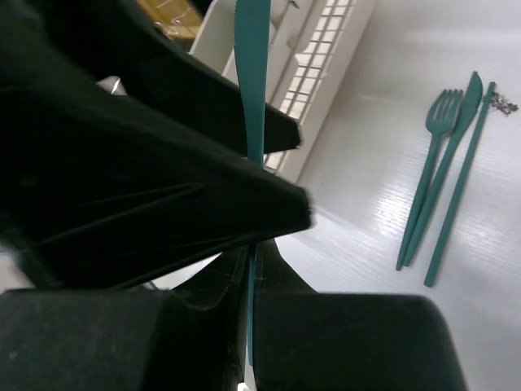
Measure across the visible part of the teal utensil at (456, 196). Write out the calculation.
Real size ≈ 18.7 cm
Edge pixels: (428, 286), (493, 82)
Apparent size = √((493 − 428)² + (286 − 82)²) = 214 px
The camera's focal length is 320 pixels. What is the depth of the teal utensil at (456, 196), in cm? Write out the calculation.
Distance = focal length × real size ÷ apparent size = 320 × 18.7 ÷ 214 = 28.0 cm
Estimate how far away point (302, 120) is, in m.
0.346
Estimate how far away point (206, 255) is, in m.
0.102
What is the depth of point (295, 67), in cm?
30.7
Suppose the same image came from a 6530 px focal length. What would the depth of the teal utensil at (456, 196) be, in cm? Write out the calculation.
Distance = focal length × real size ÷ apparent size = 6530 × 18.7 ÷ 214 = 570.6 cm
